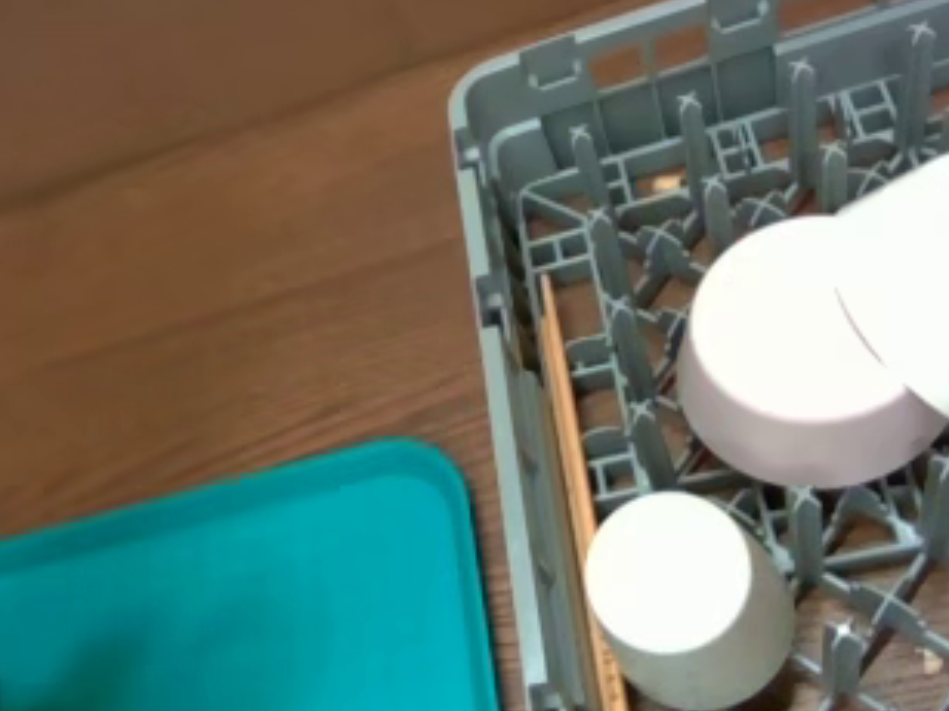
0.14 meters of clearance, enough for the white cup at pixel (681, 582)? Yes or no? yes
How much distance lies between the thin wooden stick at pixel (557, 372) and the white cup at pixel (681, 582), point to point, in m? 0.193
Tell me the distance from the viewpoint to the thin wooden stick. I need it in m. 0.511
